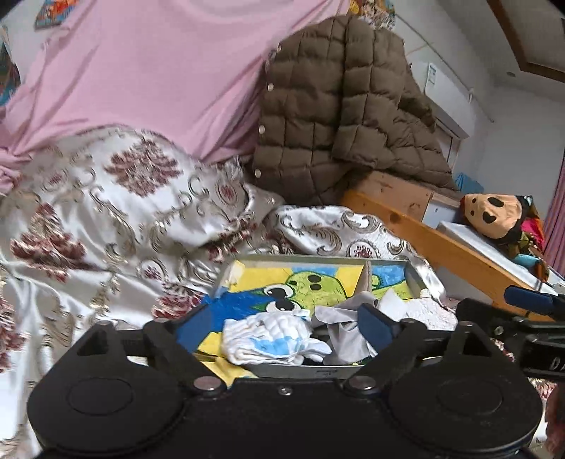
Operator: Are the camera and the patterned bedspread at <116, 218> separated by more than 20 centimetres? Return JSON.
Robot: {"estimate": true}
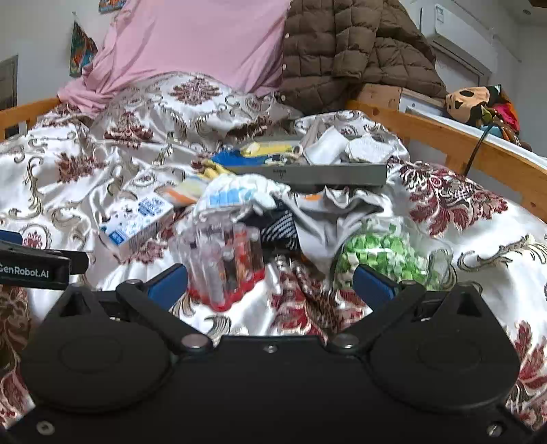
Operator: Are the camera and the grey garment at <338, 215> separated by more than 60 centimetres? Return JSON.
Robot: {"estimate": false}
